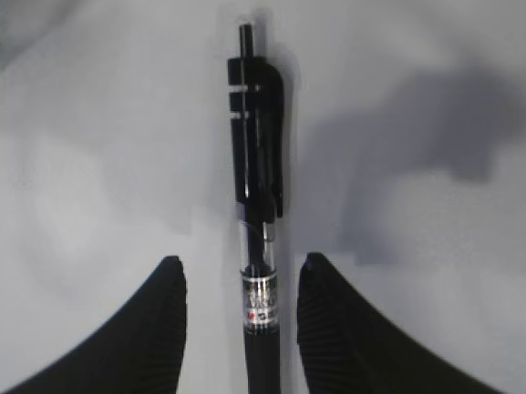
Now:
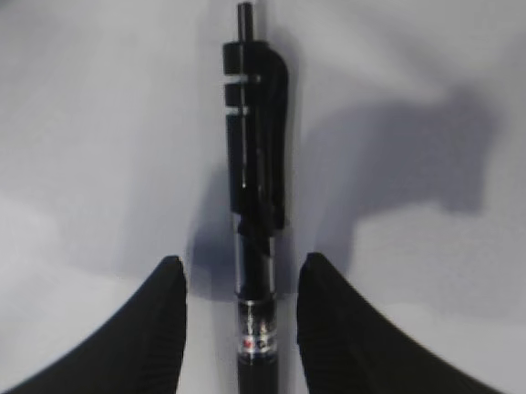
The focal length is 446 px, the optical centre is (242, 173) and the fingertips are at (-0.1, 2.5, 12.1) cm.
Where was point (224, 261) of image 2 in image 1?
[232, 241]
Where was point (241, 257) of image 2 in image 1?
[245, 241]
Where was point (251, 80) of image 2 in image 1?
[250, 89]
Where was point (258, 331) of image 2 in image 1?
[260, 305]
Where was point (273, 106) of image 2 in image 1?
[271, 111]
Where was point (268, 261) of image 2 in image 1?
[269, 245]
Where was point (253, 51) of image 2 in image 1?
[252, 65]
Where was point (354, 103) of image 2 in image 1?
[345, 107]
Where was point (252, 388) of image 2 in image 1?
[255, 354]
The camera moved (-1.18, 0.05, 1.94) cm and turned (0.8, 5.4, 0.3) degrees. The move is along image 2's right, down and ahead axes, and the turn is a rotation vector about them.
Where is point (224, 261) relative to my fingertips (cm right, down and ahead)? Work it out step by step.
In image 1: (232, 241)
Lens distortion: small
Corrected for the turn = (232, 241) rotated by (-0.8, -5.4, -0.3) degrees = (190, 248)
Parallax in x = 190 - 224 = -34 px
Pixels from centre = 190 - 242 = -52 px
Depth = (focal length * move right - pixels from centre * move ahead) / parallax = (446 * (-1.18) - (-52) * 1.94) / (-34) = (-526.28 - (-100.88)) / (-34) = -425.4 / (-34) = 12.5 cm
Right of the camera = (x - centre x) * depth / focal length = (224 - 242) * 12.5 / 446 = -0.5 cm
Down from the camera = (y - centre y) * depth / focal length = (261 - 173) * 12.5 / 446 = 2.5 cm
Offset = (right, down, depth) - fingertips = (-0.5, 2.5, 12.5) - (-0.1, 2.5, 12.1) = (-0.4, 0.0, 0.4) cm
Between the fingers? yes
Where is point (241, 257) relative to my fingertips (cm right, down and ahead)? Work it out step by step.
In image 1: (245, 241)
Lens distortion: small
Corrected for the turn = (245, 241) rotated by (-0.8, -5.4, -0.3) degrees = (203, 248)
Parallax in x = 203 - 241 = -38 px
Pixels from centre = 203 - 242 = -39 px
Depth = (focal length * move right - pixels from centre * move ahead) / parallax = (446 * (-1.18) - (-39) * 1.94) / (-38) = (-526.28 - (-75.66)) / (-38) = -450.62 / (-38) = 11.9 cm
Right of the camera = (x - centre x) * depth / focal length = (241 - 242) * 11.9 / 446 = 0.0 cm
Down from the camera = (y - centre y) * depth / focal length = (257 - 173) * 11.9 / 446 = 2.2 cm
Offset = (right, down, depth) - fingertips = (0.0, 2.2, 11.9) - (-0.1, 2.5, 12.1) = (0.1, -0.3, -0.2) cm
Between the fingers? yes
